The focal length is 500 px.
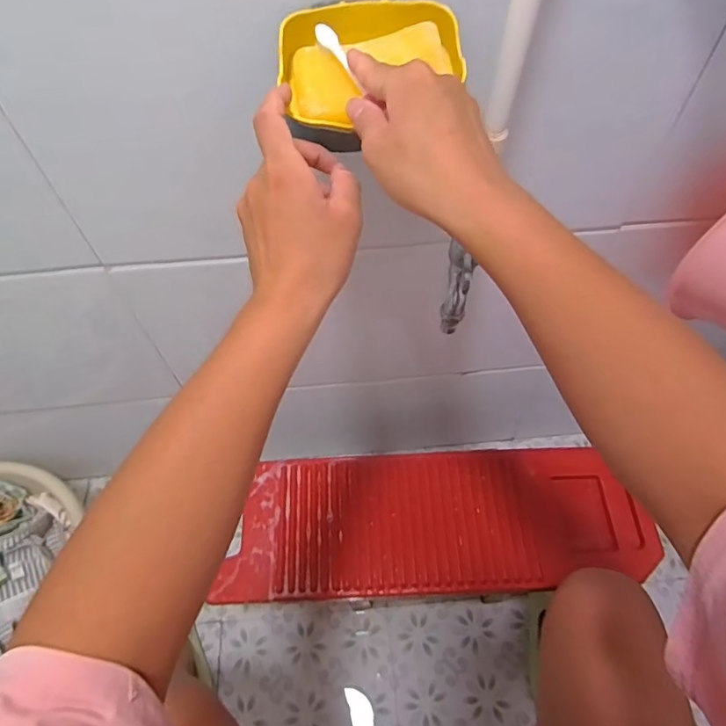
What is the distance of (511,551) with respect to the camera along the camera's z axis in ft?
2.337

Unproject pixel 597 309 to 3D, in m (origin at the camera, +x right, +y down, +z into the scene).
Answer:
(0.116, -0.026, 0.245)

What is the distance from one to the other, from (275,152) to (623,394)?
233 mm

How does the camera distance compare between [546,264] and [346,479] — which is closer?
[546,264]

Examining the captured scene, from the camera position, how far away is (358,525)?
74.4 cm

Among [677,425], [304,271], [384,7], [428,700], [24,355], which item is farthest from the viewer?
[24,355]

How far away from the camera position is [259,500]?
0.766 meters

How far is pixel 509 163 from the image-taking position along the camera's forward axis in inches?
19.25

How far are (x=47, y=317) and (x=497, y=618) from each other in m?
1.048

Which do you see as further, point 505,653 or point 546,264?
point 505,653

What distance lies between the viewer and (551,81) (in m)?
0.438

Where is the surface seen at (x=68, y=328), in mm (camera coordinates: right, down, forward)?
(-597, -71, 1017)

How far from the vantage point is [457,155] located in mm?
258

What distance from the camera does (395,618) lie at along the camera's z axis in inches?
36.44

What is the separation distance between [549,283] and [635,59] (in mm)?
325

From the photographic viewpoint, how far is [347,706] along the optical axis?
2.827 feet

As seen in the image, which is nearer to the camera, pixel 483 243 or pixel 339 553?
pixel 483 243

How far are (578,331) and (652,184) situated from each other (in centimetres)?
40.8

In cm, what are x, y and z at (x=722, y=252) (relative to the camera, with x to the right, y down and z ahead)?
(37.2, -11.4, 51.2)

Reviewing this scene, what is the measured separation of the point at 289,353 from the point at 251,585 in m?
0.553

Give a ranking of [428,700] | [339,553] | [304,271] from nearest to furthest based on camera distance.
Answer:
[304,271]
[339,553]
[428,700]

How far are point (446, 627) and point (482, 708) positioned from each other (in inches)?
5.15

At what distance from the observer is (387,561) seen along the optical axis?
2.358 feet
